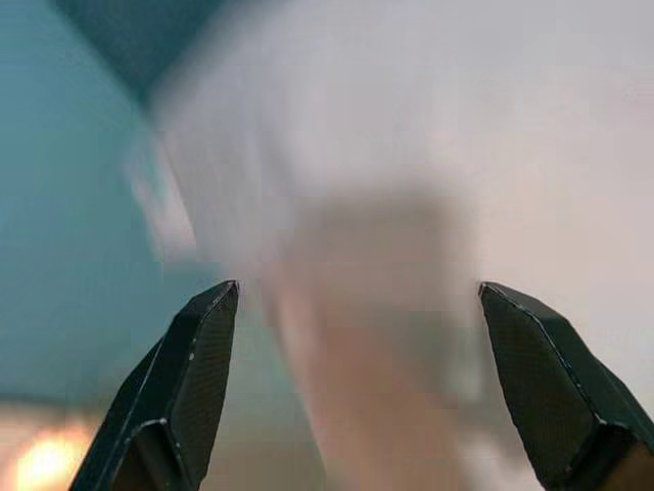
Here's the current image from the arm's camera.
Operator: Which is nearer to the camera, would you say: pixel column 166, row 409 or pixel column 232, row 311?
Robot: pixel column 166, row 409
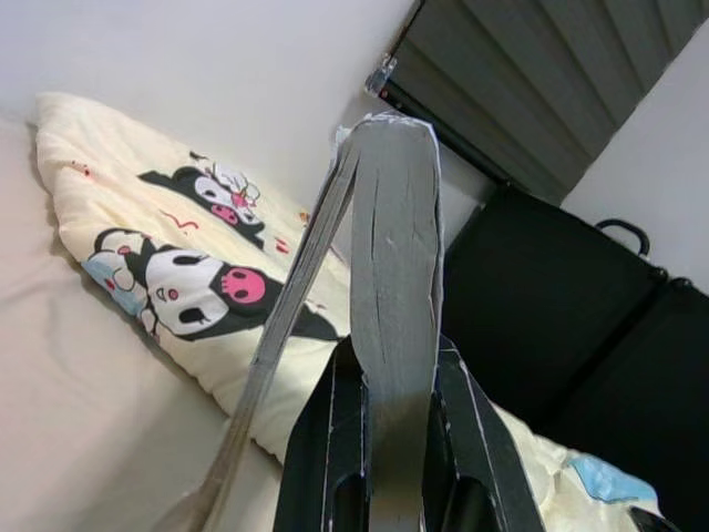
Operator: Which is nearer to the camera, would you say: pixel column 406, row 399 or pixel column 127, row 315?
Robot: pixel column 406, row 399
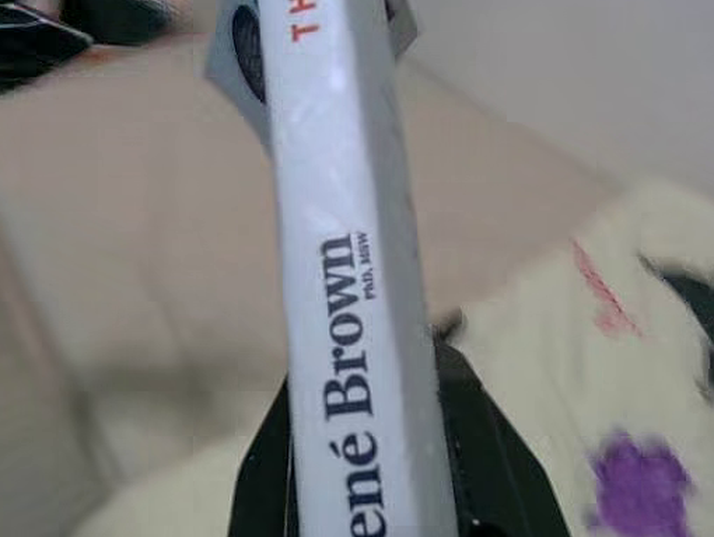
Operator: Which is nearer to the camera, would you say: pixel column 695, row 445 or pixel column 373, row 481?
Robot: pixel column 373, row 481
